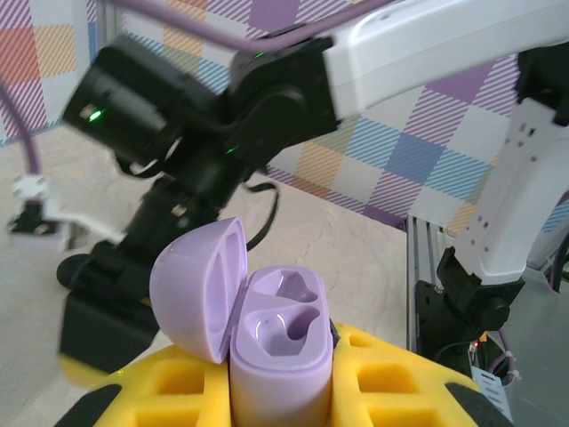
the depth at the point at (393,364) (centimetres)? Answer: about 6.7 cm
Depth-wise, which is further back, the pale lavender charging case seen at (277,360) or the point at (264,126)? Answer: the point at (264,126)
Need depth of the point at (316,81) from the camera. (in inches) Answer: about 8.3 in
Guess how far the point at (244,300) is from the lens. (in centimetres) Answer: about 7.9 cm
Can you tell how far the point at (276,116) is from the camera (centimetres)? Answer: about 20.9 cm
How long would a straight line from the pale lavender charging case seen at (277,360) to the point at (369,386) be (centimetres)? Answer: about 2.1 cm
